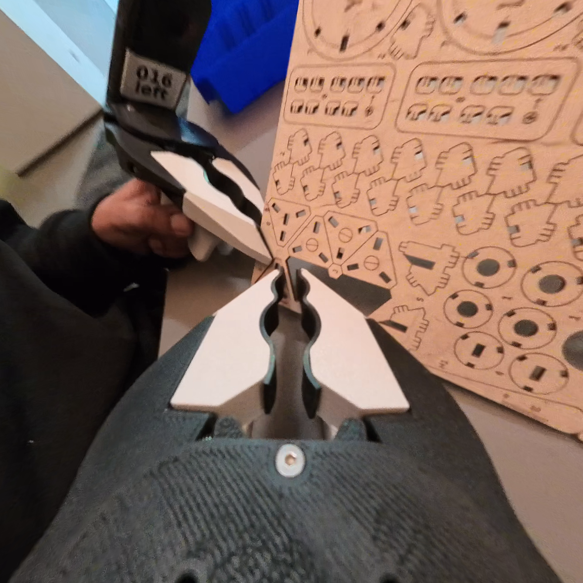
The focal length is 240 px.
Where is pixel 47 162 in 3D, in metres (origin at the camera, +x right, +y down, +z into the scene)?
(-3.376, -1.779, 3.385)

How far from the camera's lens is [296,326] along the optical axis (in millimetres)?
172

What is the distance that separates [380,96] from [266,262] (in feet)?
0.318

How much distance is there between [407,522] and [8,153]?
5.105 meters

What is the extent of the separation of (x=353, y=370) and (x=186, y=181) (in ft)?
0.483

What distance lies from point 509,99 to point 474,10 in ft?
0.100

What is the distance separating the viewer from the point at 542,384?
0.101 m

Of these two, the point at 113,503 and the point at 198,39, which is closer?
the point at 113,503

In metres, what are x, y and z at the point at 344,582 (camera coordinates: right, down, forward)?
(0.008, 0.044, 0.037)

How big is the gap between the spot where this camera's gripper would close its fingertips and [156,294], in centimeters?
19.6

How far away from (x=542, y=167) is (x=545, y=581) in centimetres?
10.5

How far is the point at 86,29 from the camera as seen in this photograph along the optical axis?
3080 millimetres

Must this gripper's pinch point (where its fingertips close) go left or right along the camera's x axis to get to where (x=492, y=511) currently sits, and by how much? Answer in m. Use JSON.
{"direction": "right", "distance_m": 0.038}

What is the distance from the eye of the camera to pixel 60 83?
2.826 meters

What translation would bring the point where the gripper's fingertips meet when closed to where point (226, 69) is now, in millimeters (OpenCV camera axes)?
(-73, -234, 121)

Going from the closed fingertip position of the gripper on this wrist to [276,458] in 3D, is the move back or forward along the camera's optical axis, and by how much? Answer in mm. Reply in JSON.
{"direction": "back", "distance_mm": 102}

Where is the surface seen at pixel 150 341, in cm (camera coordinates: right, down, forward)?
(-13.6, 4.8, 23.5)

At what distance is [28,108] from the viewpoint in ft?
9.446

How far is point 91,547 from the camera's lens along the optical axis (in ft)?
0.129

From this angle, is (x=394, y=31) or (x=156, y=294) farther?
(x=156, y=294)

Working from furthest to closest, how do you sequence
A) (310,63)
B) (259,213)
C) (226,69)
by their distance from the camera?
(226,69), (259,213), (310,63)

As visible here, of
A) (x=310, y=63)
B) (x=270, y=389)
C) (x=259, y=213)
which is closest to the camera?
(x=270, y=389)

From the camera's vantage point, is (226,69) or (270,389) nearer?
(270,389)

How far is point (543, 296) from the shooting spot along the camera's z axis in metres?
0.091

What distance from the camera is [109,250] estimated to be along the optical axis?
9.13 inches

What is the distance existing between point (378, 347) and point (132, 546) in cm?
7.3

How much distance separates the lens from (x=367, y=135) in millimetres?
106
